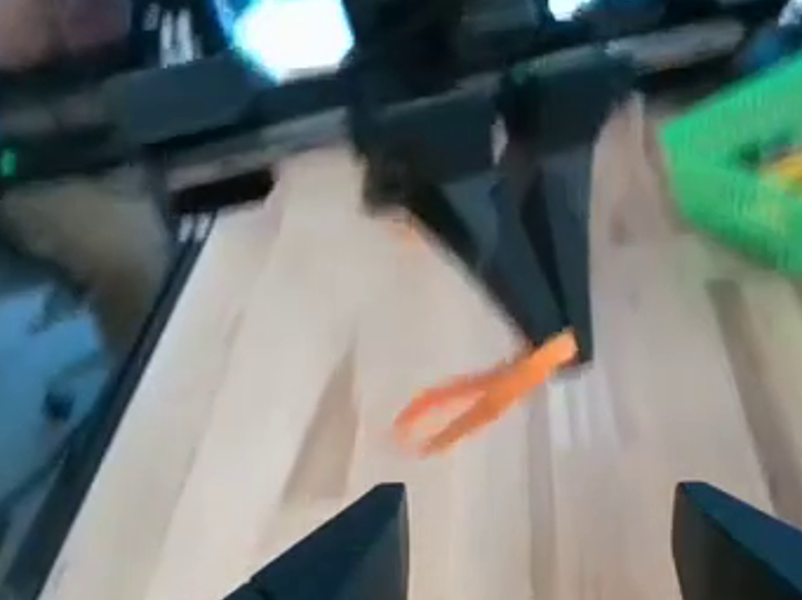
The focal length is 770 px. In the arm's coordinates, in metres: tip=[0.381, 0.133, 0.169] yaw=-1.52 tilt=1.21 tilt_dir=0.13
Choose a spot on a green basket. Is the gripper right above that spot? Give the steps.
Green basket: at (793, 229)
Spot straight below the gripper: below the image
Offset right in the image ~ 0.119 m
Offset up in the image ~ 0.265 m
Image right, in the arm's axes = (cos(yaw), sin(yaw)) = (cos(-1.52), sin(-1.52)) = (0.051, -0.999)
Image up, in the arm's axes = (-sin(yaw), cos(yaw)) = (0.999, 0.051)
Move = offset right * image right + offset up * image up = 0.119 * (0.051, -0.999) + 0.265 * (0.999, 0.051) = (0.271, -0.105) m
New position = tip + move = (0.381, 0.133) + (0.271, -0.105) = (0.652, 0.028) m
Distance to move = sqrt(0.271**2 + (-0.105)**2) = 0.291 m
Lined up (within 0.02 m)? 0.291 >= 0.02, so no
